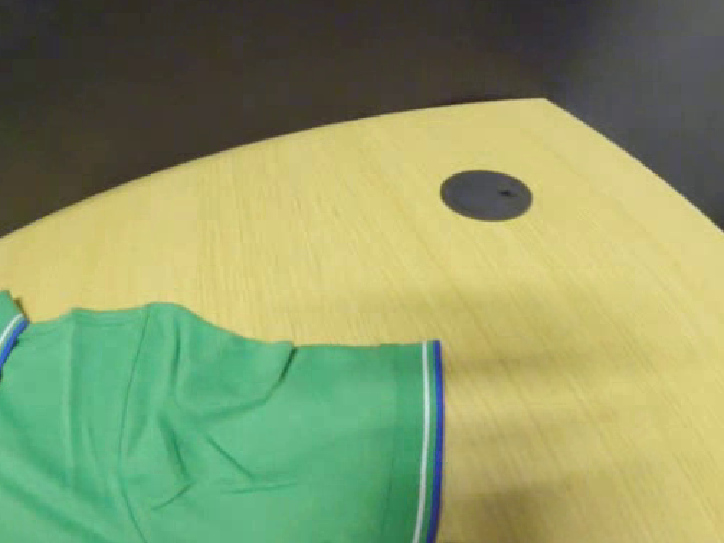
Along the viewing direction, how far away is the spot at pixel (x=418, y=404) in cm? 16.0
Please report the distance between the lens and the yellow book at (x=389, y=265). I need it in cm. Not visible.
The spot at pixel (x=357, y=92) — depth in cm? 33.2
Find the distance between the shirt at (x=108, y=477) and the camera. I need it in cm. 14.7
